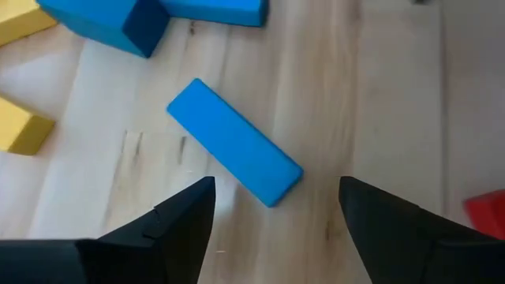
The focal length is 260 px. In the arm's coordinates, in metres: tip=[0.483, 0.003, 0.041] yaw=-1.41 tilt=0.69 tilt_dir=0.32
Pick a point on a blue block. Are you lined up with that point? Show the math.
Blue block: at (265, 170)
Going straight down, the gripper lands at: (279, 193)
Gap right in the picture ~ -0.006 m
Gap up in the picture ~ 0.011 m
Picture right, in the arm's axes = (cos(yaw), sin(yaw)) = (cos(-1.41), sin(-1.41)) = (0.160, -0.987)
Picture up, in the arm's axes = (-sin(yaw), cos(yaw)) = (0.987, 0.160)
Move = gap right * picture right + gap up * picture up = -0.006 * (0.160, -0.987) + 0.011 * (0.987, 0.160) = (0.010, 0.008) m
Target = tip + move = (0.483, 0.003) + (0.010, 0.008) = (0.493, 0.011) m
Length of the move = sqrt(0.010**2 + 0.008**2) = 0.013 m
Lined up (within 0.02 m)? 0.013 < 0.02, so yes
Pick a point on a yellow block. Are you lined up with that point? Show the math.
Yellow block: at (25, 127)
Going straight down, the gripper lands at: (279, 193)
Gap right in the picture ~ -0.142 m
Gap up in the picture ~ 0.038 m
Picture right, in the arm's axes = (cos(yaw), sin(yaw)) = (cos(-1.41), sin(-1.41)) = (0.160, -0.987)
Picture up, in the arm's axes = (-sin(yaw), cos(yaw)) = (0.987, 0.160)
Move = gap right * picture right + gap up * picture up = -0.142 * (0.160, -0.987) + 0.038 * (0.987, 0.160) = (0.015, 0.146) m
Target = tip + move = (0.483, 0.003) + (0.015, 0.146) = (0.498, 0.149) m
Length of the move = sqrt(0.015**2 + 0.146**2) = 0.147 m
Lined up (within 0.02 m)? 0.147 >= 0.02, so no
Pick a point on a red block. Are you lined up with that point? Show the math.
Red block: at (484, 206)
Going straight down, the gripper lands at: (279, 193)
Gap right in the picture ~ 0.092 m
Gap up in the picture ~ -0.008 m
Picture right, in the arm's axes = (cos(yaw), sin(yaw)) = (cos(-1.41), sin(-1.41)) = (0.160, -0.987)
Picture up, in the arm's axes = (-sin(yaw), cos(yaw)) = (0.987, 0.160)
Move = gap right * picture right + gap up * picture up = 0.092 * (0.160, -0.987) + (-0.008) * (0.987, 0.160) = (0.007, -0.092) m
Target = tip + move = (0.483, 0.003) + (0.007, -0.092) = (0.490, -0.089) m
Length of the move = sqrt(0.007**2 + (-0.092)**2) = 0.092 m
Lined up (within 0.02 m)? 0.092 >= 0.02, so no
